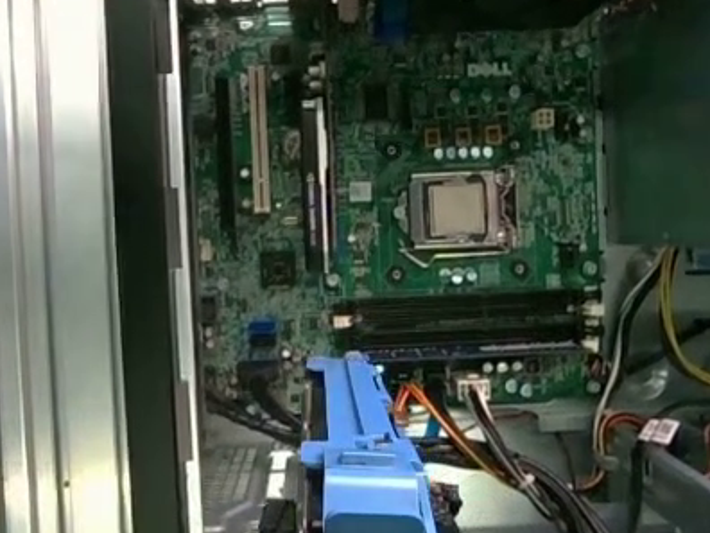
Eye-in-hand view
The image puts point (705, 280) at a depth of 452 mm.
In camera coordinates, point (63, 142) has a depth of 433 mm.
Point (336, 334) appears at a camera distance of 422 mm.
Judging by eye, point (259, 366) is 419 mm from the camera.
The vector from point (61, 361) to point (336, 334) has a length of 177 mm.
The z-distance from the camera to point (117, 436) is 445 mm.
